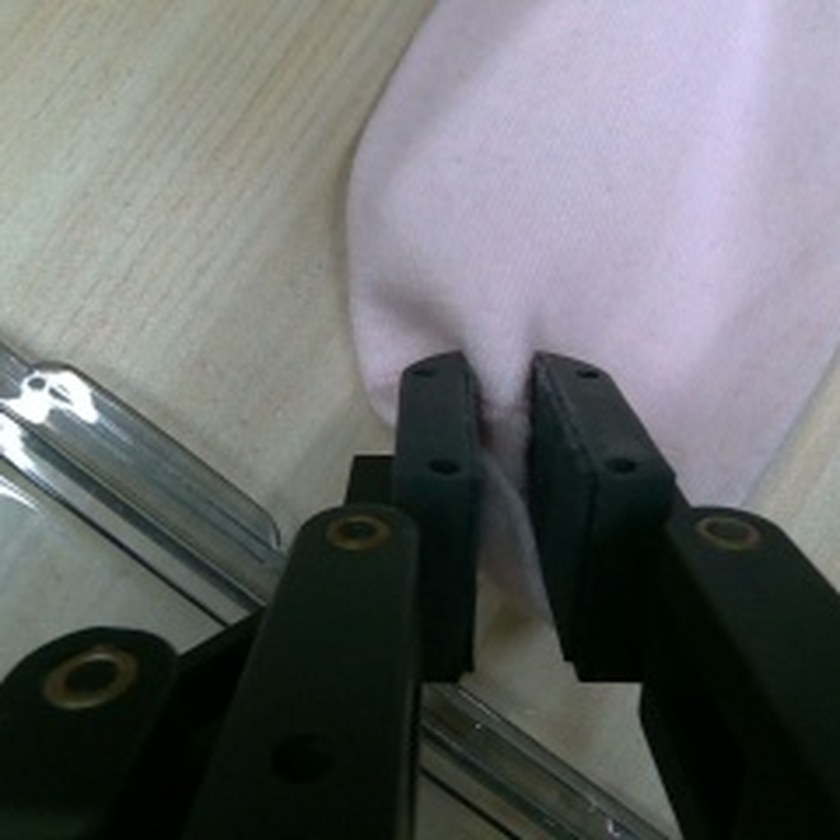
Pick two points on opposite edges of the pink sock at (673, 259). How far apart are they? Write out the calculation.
True span ~ 7.5 cm
Edge pixels: (374, 116), (838, 338)
Span in pixels = sqrt((838 - 374)**2 + (338 - 116)**2) = 514 px
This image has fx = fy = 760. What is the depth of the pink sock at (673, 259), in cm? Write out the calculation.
Distance from the camera = focal length * true span / span in pixels = 760 * 7.5 / 514 = 11.1 cm
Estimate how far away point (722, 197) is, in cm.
10.5
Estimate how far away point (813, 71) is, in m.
0.108
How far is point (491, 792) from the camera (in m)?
0.108
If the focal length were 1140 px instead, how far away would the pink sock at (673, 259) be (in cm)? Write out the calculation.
Distance from the camera = focal length * true span / span in pixels = 1140 * 7.5 / 514 = 16.6 cm
